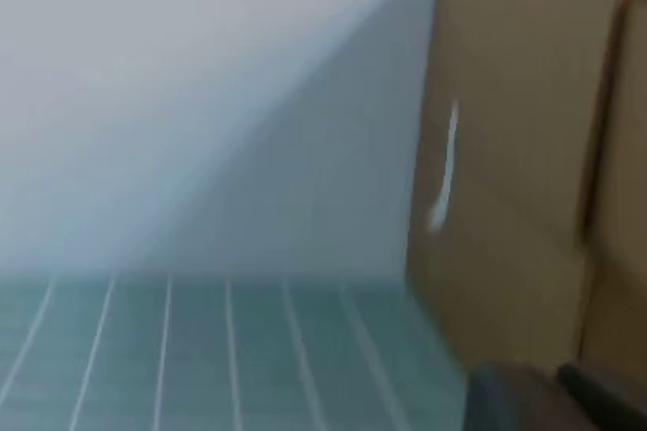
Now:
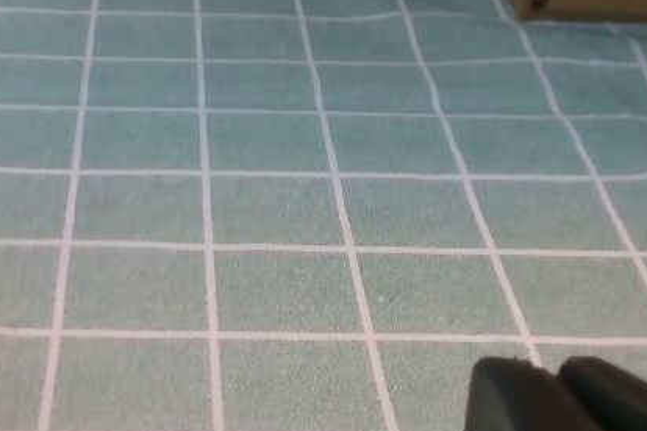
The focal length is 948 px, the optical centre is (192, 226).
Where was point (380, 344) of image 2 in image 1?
out of view
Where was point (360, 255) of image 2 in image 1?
out of view
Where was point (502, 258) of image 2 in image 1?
out of view
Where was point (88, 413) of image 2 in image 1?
out of view
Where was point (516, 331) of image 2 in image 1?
out of view
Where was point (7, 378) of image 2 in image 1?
out of view
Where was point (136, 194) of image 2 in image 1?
out of view
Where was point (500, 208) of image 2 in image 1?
out of view
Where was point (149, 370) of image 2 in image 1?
out of view
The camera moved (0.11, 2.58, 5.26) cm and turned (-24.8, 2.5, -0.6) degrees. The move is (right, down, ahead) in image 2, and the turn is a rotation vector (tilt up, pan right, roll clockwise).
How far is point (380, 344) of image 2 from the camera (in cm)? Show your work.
Match in image 1: out of view, so can't triangulate
Depth by eye ≈ 27.0 cm
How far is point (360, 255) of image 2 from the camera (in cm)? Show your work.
Match in image 1: out of view, so can't triangulate
Depth by eye ≈ 29.9 cm
